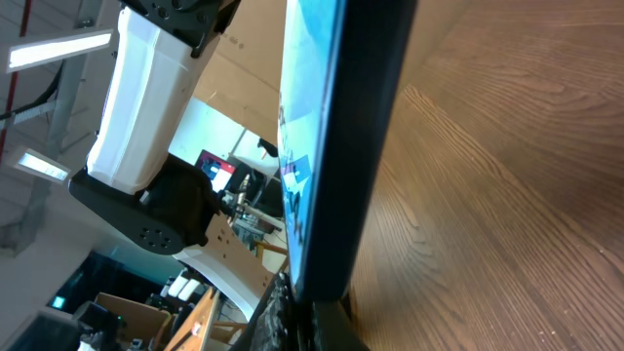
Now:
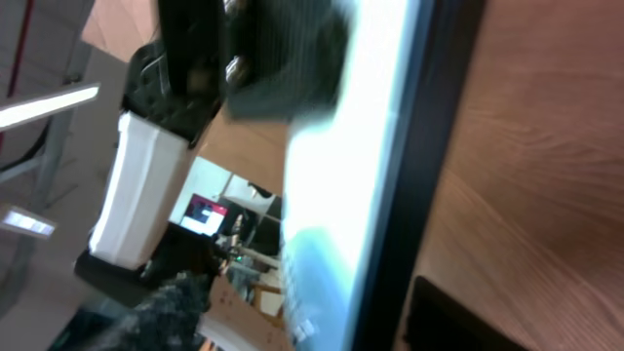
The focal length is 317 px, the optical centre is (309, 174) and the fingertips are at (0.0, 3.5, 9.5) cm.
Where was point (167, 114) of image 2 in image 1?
[169, 8]
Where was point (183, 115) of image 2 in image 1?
[187, 11]
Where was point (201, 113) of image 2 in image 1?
[205, 10]
